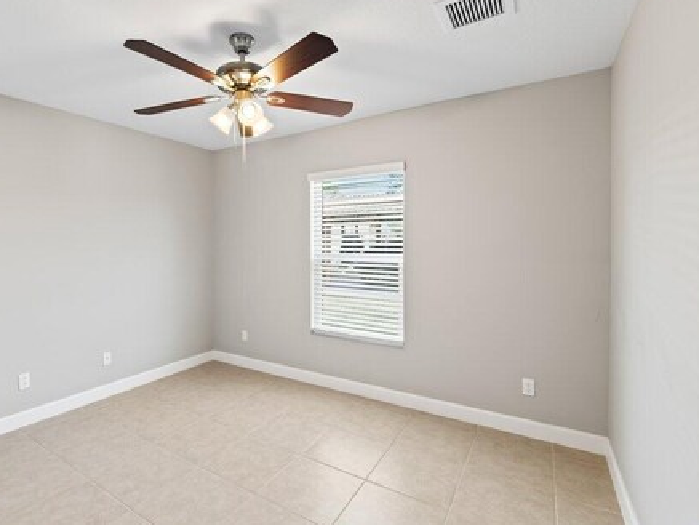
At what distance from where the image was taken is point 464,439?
3.03 metres

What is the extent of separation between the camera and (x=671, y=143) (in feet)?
5.20

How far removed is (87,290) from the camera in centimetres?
319

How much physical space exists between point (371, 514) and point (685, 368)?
155 centimetres

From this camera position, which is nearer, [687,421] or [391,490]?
[687,421]

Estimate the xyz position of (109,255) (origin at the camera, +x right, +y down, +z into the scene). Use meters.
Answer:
(-2.28, -0.07, 3.36)

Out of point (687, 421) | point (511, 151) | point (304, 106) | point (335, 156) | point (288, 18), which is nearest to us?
point (687, 421)

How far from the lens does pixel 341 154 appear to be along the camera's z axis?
3.69 m

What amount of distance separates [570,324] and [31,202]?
412 cm

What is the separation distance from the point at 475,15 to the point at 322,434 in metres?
2.82

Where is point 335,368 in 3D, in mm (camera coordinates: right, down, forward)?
(-182, 1010, 3828)

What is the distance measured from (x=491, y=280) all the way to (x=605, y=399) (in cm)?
99

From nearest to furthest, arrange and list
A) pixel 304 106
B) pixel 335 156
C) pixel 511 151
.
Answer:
1. pixel 304 106
2. pixel 511 151
3. pixel 335 156

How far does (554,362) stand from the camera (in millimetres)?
3034

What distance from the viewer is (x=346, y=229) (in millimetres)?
3779

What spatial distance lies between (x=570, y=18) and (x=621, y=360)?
1875 mm

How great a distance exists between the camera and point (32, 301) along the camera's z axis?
2790mm

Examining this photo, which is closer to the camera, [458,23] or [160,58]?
[160,58]

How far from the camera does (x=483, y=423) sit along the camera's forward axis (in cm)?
325

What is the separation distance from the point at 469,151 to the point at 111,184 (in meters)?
3.16

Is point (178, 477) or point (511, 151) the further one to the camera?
point (511, 151)

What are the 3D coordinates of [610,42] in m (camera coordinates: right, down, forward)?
(1.45, -1.27, 2.43)

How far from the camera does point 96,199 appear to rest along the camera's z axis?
3.21 m
